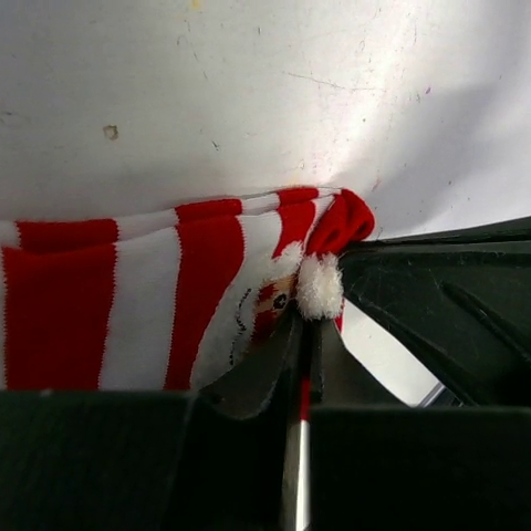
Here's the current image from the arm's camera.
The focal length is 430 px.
<question>Must the end effector translate rightward to align with the fabric at (149, 301)? Write 1 for yes and 0 for no.</question>
<answer>0</answer>
